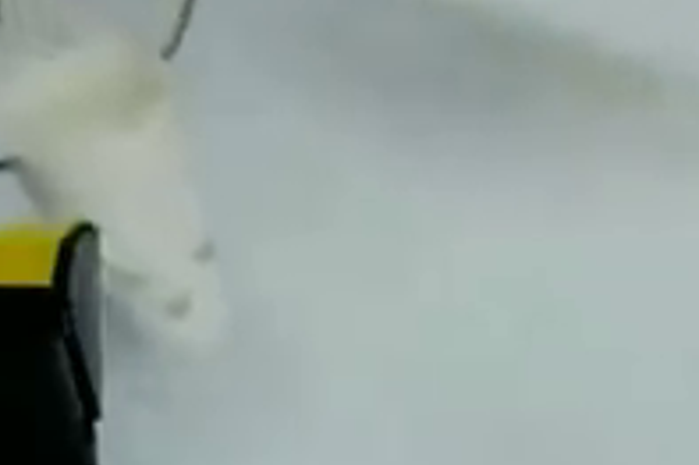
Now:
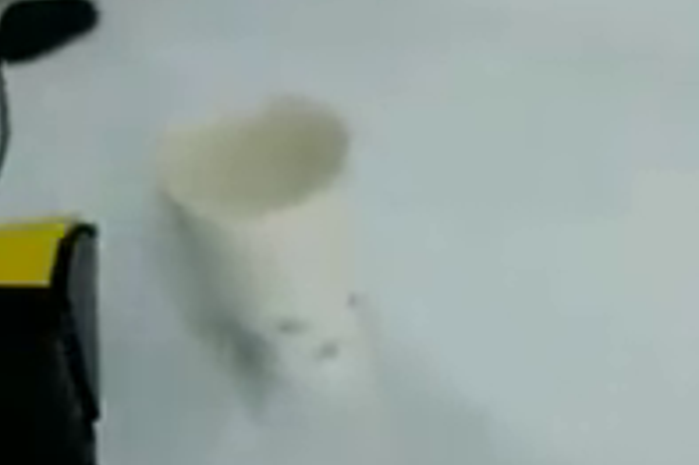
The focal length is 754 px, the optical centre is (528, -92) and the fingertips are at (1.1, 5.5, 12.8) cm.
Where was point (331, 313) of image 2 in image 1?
[185, 267]
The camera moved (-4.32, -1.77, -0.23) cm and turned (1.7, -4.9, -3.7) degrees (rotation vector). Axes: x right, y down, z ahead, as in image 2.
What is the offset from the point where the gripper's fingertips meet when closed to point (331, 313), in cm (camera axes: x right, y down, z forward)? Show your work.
In image 1: (185, 267)
Lens distortion: too large to triangulate
Depth by eye ≈ 24.2 cm
Right of the camera ≈ -7.2 cm
Down from the camera ≈ 14.9 cm
Offset = (right, down, depth) − fingertips = (-7.2, 14.9, 24.2) − (1.1, 5.5, 12.8) = (-8.3, 9.4, 11.4) cm
If I closed now, would that point be between the fingertips? no
